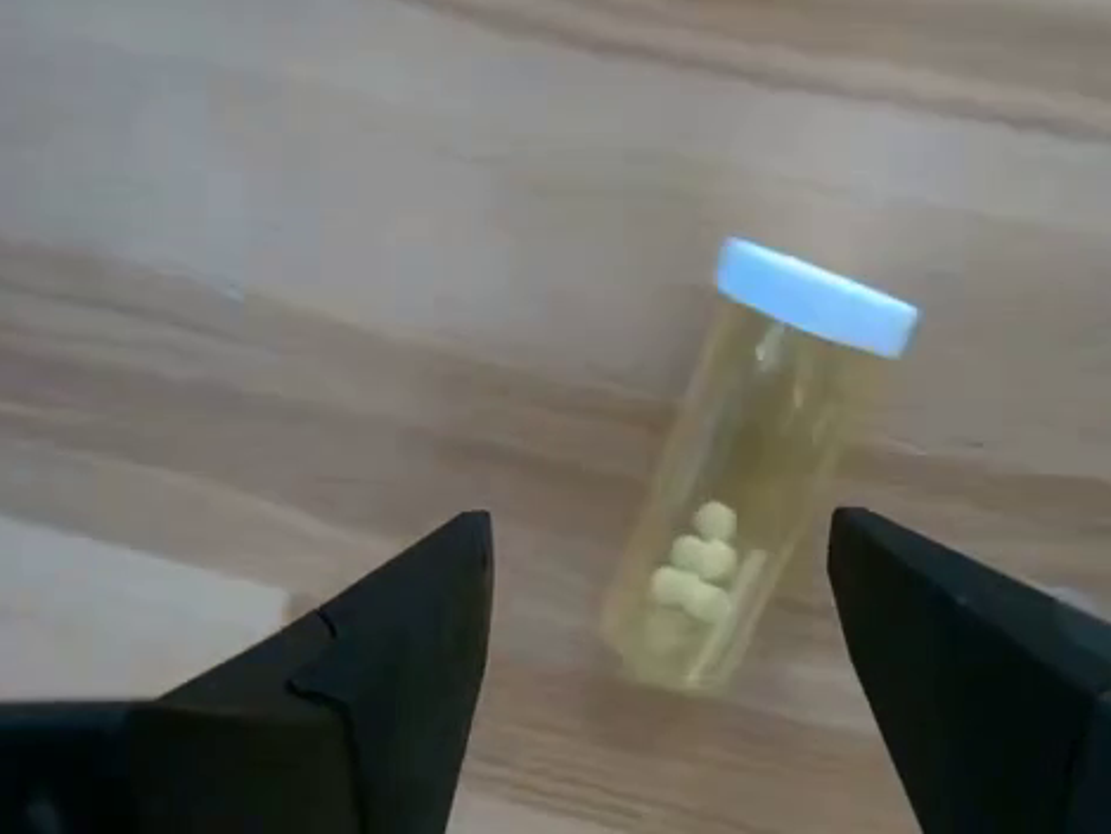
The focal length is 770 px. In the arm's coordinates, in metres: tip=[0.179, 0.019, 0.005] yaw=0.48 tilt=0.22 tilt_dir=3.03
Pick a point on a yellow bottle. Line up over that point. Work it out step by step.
Yellow bottle: pixel (756, 470)
Going straight down, the gripper lands at: (684, 494)
Offset right in the image ~ 0.011 m
Offset up in the image ~ 0.004 m
Image right, in the arm's axes = (cos(yaw), sin(yaw)) = (cos(0.48), sin(0.48)) = (0.887, 0.462)
Image up, in the arm's axes = (-sin(yaw), cos(yaw)) = (-0.462, 0.887)
Move = offset right * image right + offset up * image up = 0.011 * (0.887, 0.462) + 0.004 * (-0.462, 0.887) = (0.008, 0.009) m
Target = tip + move = (0.179, 0.019) + (0.008, 0.009) = (0.187, 0.028) m
Length of the move = sqrt(0.008**2 + 0.009**2) = 0.012 m
Lined up already (within 0.02 m)? 0.012 < 0.02, so yes
